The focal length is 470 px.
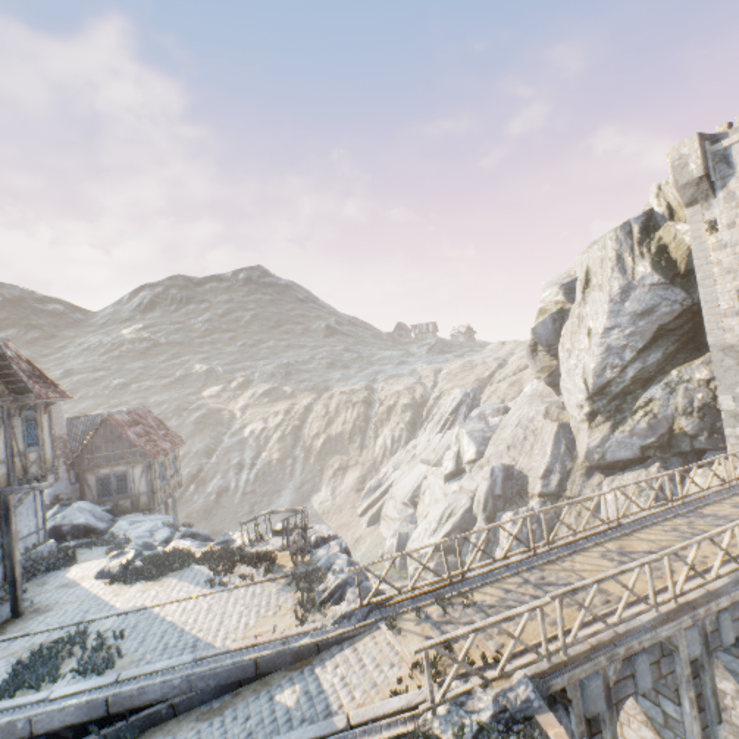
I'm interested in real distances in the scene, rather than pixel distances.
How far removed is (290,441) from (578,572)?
52.6 meters

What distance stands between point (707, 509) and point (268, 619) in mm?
14558

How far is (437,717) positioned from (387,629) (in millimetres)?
3043

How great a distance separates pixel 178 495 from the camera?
5484cm

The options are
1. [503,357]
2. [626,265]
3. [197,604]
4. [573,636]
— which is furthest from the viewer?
[503,357]

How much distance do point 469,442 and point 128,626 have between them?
29.7 metres

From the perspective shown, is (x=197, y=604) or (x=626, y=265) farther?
(x=626, y=265)

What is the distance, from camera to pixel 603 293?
26.6 meters

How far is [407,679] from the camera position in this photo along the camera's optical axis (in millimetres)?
9901

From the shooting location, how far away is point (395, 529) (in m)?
40.9

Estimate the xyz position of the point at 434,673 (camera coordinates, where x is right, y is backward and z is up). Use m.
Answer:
(1.30, -9.42, -5.88)

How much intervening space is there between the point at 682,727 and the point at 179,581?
15.2 metres

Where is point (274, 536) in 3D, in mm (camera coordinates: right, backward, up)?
(-3453, -18169, -6171)

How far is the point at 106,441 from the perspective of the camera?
95.8ft

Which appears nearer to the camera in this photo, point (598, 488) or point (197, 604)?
point (197, 604)

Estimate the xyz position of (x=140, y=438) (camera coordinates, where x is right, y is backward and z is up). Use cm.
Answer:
(-1384, -3017, -413)

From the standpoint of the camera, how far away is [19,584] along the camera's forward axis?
657 inches

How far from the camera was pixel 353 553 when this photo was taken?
41880 millimetres

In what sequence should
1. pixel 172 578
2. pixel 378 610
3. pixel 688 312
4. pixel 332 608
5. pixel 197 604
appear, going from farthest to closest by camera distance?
pixel 688 312 > pixel 172 578 > pixel 197 604 > pixel 332 608 > pixel 378 610

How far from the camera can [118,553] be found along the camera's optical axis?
19.8m

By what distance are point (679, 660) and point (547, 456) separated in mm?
21764

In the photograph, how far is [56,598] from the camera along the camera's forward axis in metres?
17.7

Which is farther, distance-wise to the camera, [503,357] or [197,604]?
[503,357]
